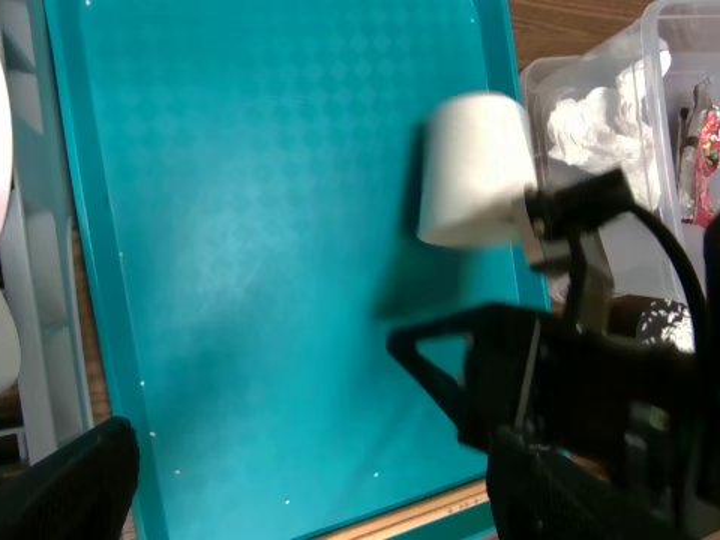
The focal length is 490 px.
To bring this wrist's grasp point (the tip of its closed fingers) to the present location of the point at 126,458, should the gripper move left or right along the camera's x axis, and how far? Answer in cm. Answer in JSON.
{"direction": "left", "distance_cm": 3.5}

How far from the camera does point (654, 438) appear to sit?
0.626ft

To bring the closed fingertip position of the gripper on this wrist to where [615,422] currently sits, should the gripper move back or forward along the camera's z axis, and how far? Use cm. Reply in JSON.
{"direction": "forward", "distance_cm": 10.4}

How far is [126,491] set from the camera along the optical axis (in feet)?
0.292

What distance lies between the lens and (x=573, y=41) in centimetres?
40.6

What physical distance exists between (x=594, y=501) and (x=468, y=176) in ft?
0.804

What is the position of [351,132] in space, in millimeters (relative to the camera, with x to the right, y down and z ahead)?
(-6, -91, 326)

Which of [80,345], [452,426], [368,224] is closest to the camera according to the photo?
[80,345]

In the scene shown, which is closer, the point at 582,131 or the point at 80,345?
the point at 80,345

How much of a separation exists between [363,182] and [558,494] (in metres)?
0.272

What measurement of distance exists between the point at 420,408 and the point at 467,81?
0.237 metres

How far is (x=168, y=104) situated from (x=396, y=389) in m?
0.233

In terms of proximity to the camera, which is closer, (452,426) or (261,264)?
(261,264)

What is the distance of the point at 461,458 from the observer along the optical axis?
35.6 centimetres

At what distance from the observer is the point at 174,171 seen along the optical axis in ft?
0.919

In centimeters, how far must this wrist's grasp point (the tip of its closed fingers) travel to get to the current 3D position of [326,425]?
23.1

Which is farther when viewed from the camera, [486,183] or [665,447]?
[486,183]

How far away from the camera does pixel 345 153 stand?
32.4 cm

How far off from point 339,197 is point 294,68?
0.088 m

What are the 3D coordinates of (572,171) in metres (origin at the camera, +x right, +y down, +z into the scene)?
(0.161, -0.075, 0.387)

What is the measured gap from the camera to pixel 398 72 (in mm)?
341

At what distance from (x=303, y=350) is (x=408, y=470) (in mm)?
115

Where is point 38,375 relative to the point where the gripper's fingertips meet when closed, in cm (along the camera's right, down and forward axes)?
(-10.7, 0.5, 7.1)

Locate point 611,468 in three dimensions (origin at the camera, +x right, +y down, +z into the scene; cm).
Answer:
(9.9, 7.9, 20.2)

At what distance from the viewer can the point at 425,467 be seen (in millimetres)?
344

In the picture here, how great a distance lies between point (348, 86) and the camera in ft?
1.071

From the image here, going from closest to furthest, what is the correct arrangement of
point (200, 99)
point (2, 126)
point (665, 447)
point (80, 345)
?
point (2, 126)
point (665, 447)
point (80, 345)
point (200, 99)
